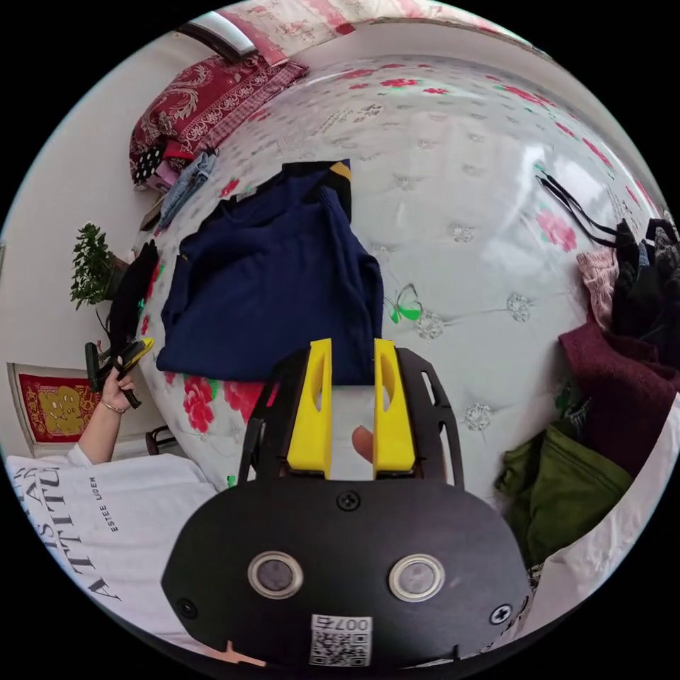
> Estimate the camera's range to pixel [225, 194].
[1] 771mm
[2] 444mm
2
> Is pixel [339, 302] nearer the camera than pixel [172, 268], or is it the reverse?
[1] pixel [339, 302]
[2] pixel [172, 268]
1
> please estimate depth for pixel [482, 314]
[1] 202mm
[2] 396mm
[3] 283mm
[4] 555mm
1
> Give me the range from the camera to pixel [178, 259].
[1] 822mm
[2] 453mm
2
